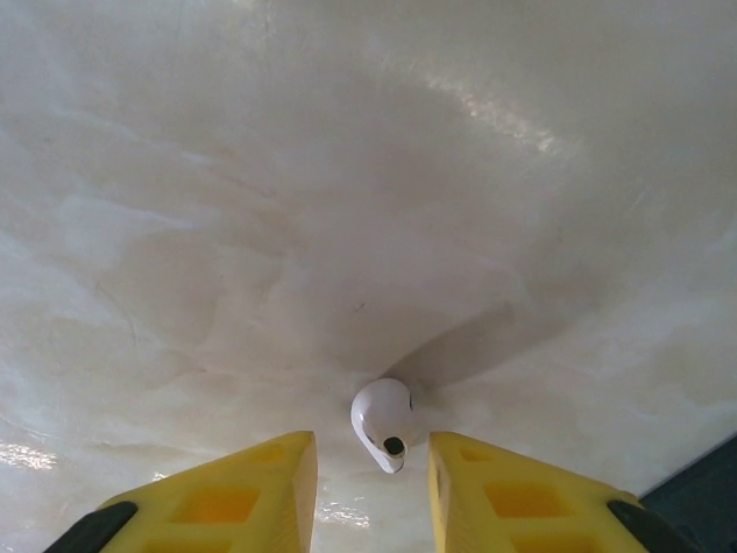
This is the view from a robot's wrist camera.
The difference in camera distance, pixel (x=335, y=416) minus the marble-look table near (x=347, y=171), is 3.3 centimetres.
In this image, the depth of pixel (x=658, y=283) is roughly 9.3 centimetres.
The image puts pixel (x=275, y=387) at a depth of 10.3 centimetres.
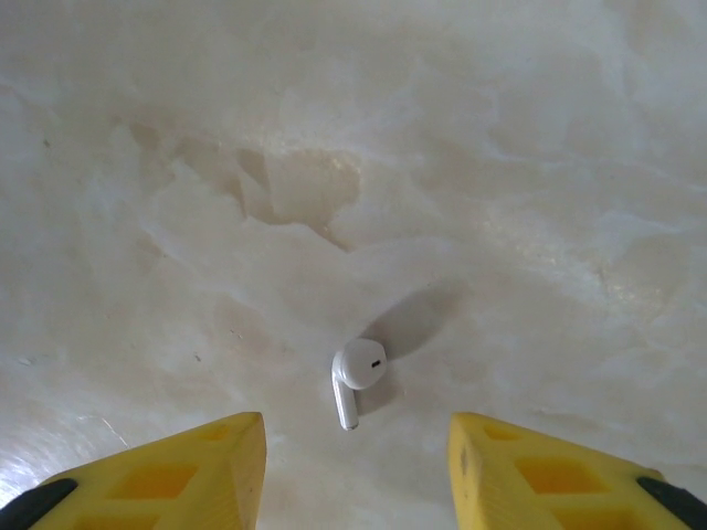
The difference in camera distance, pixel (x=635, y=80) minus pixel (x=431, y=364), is -2.7 centimetres.
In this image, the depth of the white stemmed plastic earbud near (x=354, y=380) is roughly 14.7 centimetres.
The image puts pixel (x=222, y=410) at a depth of 15.8 centimetres.
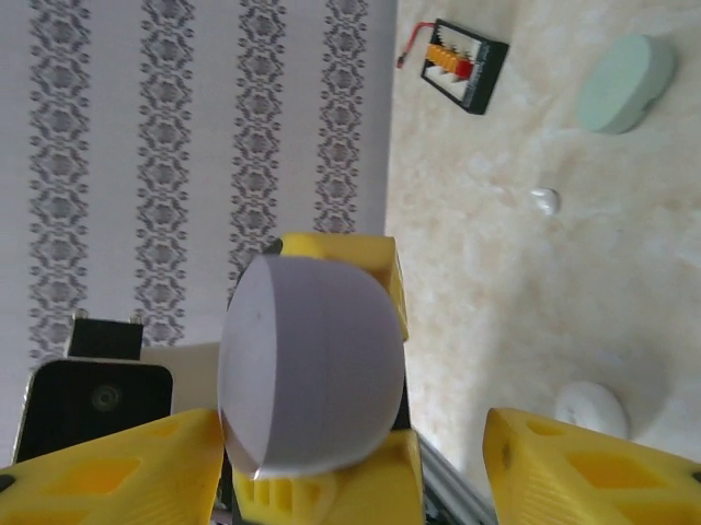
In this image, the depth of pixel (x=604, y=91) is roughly 26.8 centimetres.
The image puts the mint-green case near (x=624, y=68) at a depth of 25.5 centimetres.
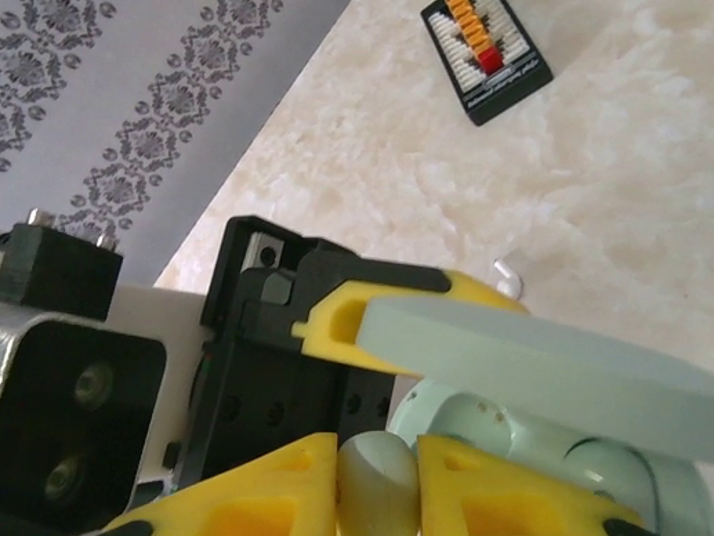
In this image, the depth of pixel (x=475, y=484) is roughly 7.3 centimetres.
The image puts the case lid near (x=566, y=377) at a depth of 6.5 centimetres.
